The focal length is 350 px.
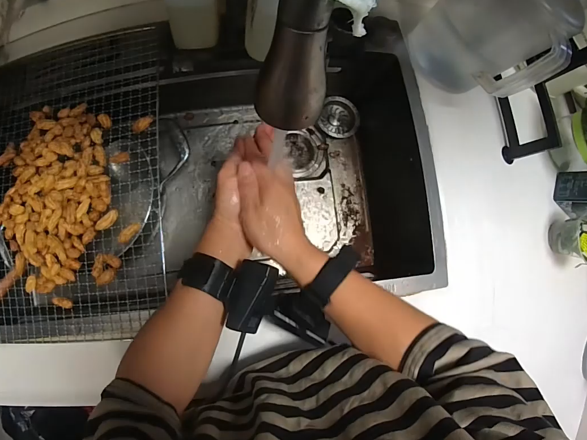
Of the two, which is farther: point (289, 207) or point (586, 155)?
point (586, 155)

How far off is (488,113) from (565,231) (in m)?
0.250

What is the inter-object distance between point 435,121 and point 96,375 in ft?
2.001

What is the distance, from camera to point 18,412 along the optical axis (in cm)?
41.8

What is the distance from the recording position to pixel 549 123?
0.418m

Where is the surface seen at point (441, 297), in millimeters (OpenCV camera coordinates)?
(226, 109, 484)

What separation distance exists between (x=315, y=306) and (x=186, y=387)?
152mm

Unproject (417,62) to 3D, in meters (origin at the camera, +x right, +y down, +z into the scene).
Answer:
(0.200, -0.259, 0.496)

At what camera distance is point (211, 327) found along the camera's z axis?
0.319 meters

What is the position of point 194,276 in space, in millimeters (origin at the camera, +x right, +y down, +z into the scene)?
(-96, 54, 325)

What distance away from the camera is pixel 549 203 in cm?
54.7

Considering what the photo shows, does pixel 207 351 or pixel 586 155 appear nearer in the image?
pixel 207 351

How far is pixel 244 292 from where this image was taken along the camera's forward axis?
320 mm

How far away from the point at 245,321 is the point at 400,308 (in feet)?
0.487

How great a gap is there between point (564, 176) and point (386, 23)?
0.432 metres

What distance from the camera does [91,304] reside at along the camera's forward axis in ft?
1.259

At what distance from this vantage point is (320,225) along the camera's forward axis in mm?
660

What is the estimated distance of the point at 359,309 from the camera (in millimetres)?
313

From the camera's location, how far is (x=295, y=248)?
340 mm

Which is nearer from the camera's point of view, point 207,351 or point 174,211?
point 207,351

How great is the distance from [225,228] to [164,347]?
0.443 feet
